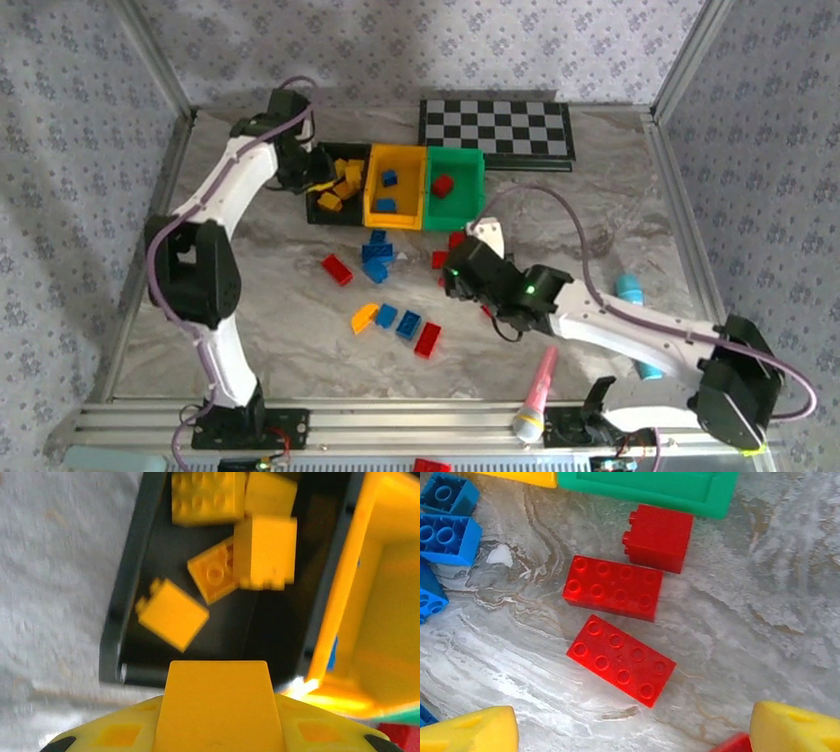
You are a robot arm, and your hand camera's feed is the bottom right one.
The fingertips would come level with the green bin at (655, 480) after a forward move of 167 mm.
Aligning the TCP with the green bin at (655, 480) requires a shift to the right.
